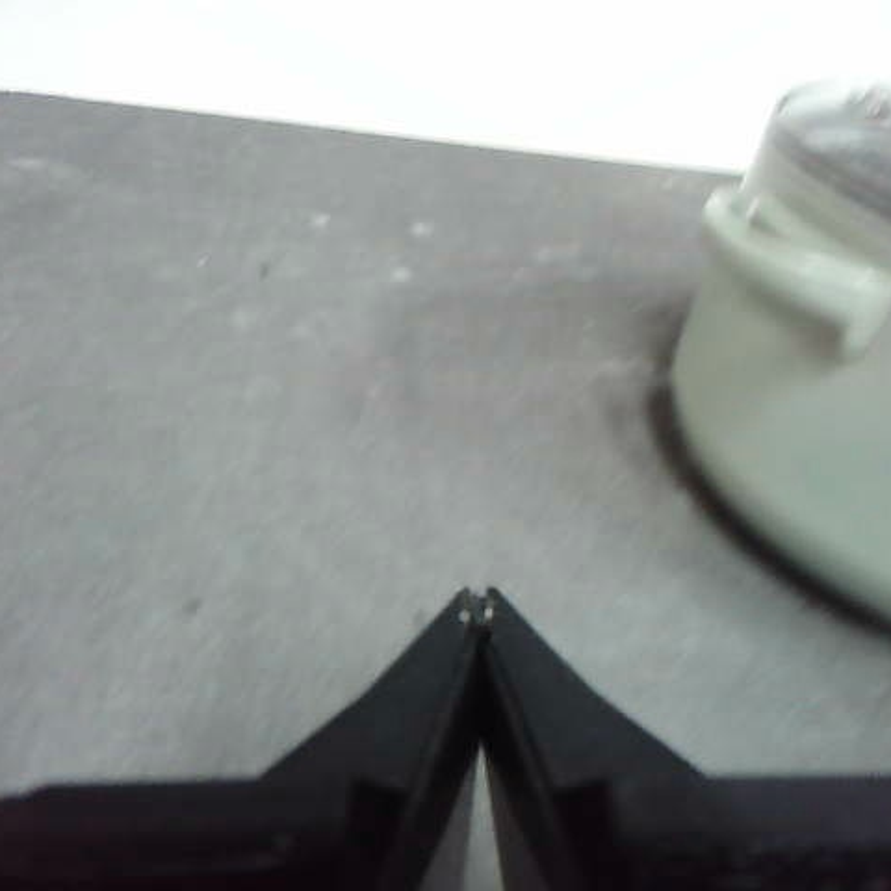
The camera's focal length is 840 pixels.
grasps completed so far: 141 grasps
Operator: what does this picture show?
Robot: it's a slightly blurry gripper's-eye view of a grey surface with a pale lidded pot off to the right.
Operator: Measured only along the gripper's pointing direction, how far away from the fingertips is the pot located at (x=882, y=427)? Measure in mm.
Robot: Around 134 millimetres to go.
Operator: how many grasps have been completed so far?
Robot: 141 grasps have been completed.
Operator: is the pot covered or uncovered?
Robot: it's covered with a see-through lid.
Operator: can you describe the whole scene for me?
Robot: a worn grey surface fills most of the view, with a bright white area behind its far edge. on the right there's a pale, whitish-green pot with a side handle and a clear lid, partly cut off by the frame. the dark gripper fingers come in from the bottom.
